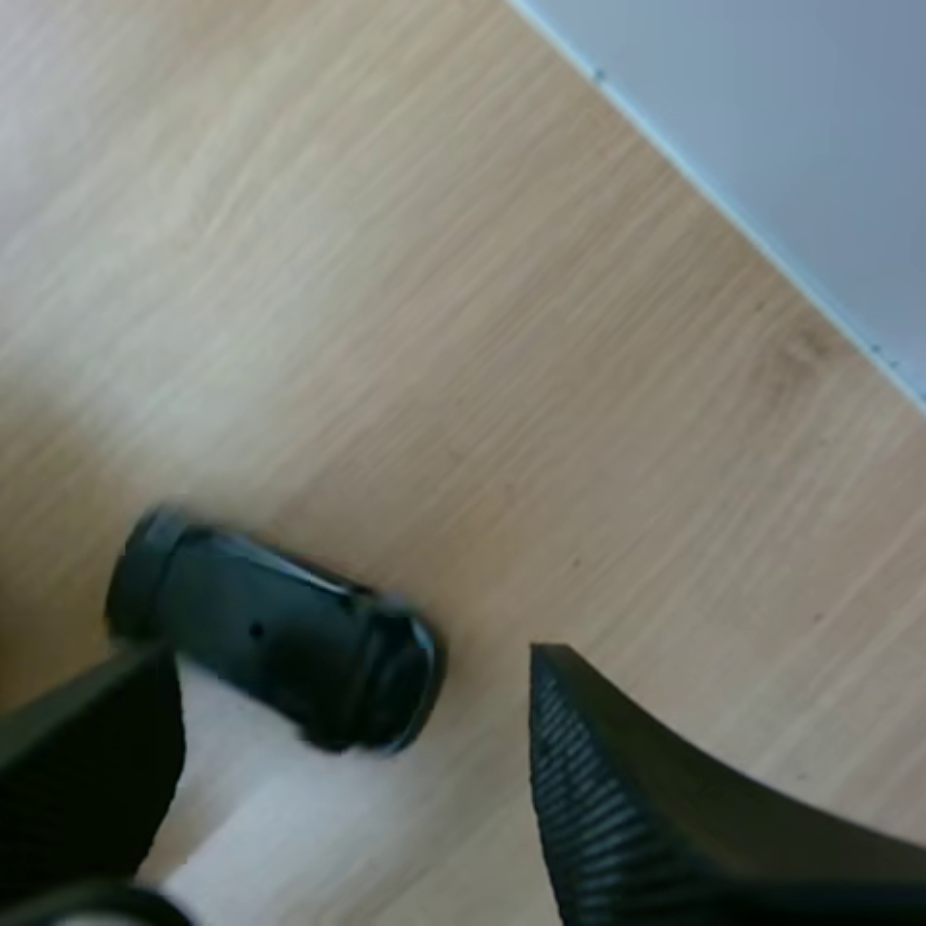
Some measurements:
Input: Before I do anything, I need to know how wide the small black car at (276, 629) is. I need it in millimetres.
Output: About 29 millimetres.
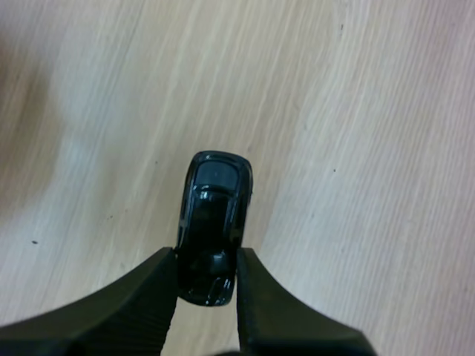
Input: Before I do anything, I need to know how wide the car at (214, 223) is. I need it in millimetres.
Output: About 27 millimetres.
